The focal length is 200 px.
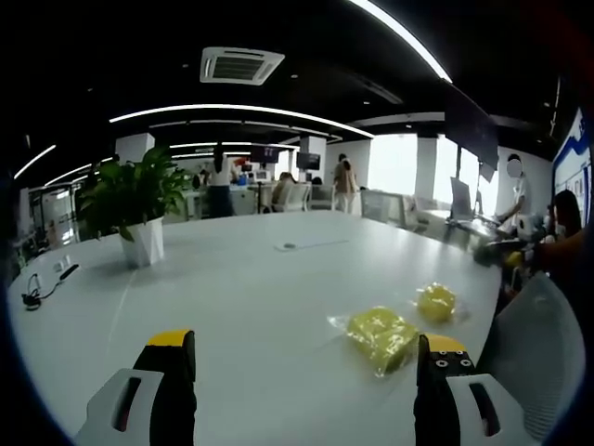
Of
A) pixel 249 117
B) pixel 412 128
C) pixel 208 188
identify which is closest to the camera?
pixel 208 188

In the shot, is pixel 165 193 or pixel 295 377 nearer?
pixel 295 377

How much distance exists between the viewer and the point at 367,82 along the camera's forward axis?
2.323m

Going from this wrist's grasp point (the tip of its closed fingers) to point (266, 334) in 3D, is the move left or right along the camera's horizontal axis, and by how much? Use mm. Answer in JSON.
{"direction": "left", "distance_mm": 57}

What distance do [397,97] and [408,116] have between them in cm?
57.5

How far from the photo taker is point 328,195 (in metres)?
3.134

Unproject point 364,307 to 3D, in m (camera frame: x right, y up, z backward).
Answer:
(0.107, -0.124, -0.343)

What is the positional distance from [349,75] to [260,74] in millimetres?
1375

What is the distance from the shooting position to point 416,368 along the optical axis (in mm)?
199

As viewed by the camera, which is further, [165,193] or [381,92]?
[381,92]

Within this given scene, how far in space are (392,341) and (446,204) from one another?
4024 mm

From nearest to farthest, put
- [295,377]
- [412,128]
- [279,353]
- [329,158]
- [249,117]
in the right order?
[295,377]
[279,353]
[412,128]
[249,117]
[329,158]

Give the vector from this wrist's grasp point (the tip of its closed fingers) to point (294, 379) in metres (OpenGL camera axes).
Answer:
(-0.012, -0.116, -0.069)

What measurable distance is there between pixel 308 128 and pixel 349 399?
5.834m

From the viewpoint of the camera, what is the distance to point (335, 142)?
583.4 centimetres

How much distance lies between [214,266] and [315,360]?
0.331 metres

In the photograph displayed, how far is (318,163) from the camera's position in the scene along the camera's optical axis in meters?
3.556

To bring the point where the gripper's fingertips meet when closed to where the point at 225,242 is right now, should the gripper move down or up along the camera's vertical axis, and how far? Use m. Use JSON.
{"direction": "up", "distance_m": 0.047}

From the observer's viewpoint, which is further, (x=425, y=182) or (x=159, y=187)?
(x=425, y=182)

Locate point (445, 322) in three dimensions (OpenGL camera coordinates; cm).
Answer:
(26.3, -15.6, -28.2)

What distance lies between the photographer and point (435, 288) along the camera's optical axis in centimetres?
32.8

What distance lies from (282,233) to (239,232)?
0.164 metres

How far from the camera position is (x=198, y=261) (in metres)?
0.450

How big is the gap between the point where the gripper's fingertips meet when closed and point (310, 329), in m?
0.181

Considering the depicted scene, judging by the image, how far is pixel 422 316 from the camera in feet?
1.011

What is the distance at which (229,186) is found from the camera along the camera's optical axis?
101.78 inches

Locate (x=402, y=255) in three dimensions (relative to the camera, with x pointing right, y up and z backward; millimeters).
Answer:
(321, -48, -606)
